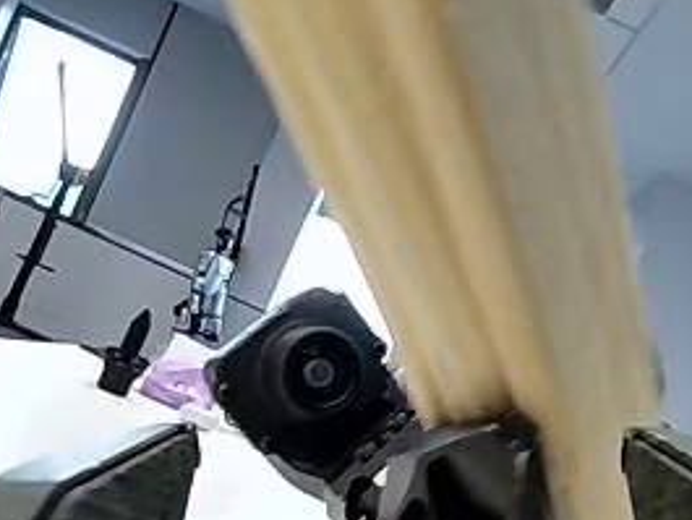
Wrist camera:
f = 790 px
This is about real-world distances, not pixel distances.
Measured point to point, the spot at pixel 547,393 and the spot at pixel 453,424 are 2 centimetres apart.
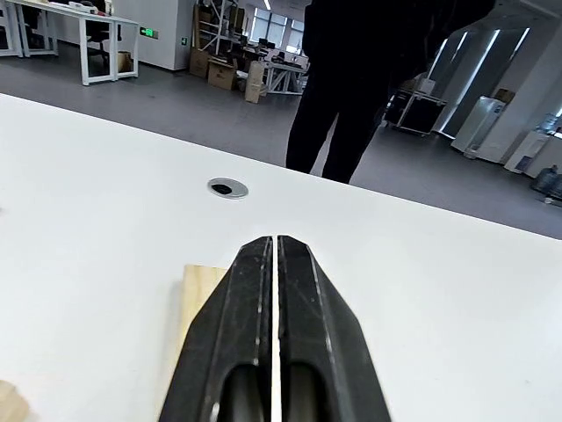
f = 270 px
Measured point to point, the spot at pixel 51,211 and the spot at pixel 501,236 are 66 centimetres apart.
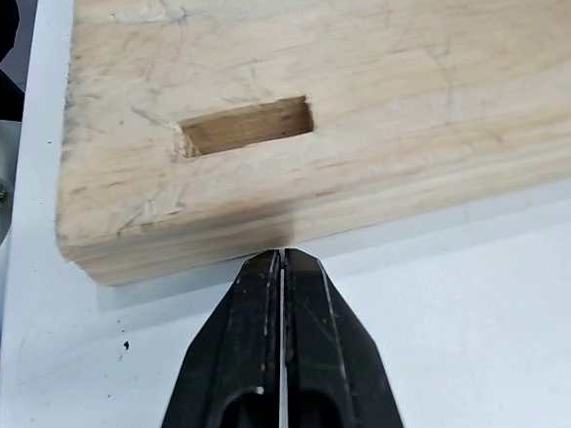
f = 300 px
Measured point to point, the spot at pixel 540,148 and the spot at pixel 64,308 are 15 centimetres apart.
